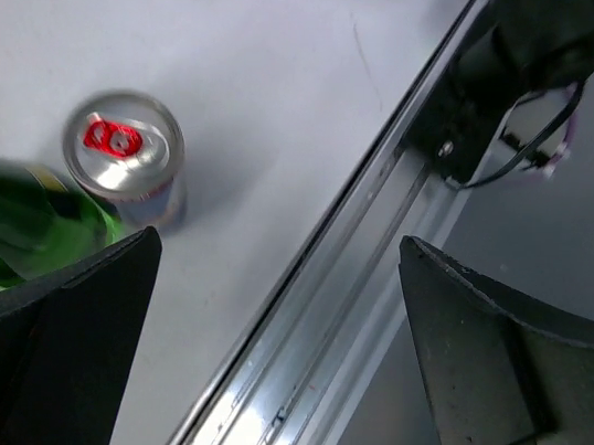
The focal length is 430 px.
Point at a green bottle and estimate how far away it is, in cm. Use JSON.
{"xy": [21, 222], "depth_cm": 19.2}
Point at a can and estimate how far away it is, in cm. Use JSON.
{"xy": [122, 141], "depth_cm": 19.5}
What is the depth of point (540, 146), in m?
0.411
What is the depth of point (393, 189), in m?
0.369
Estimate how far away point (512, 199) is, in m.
0.400
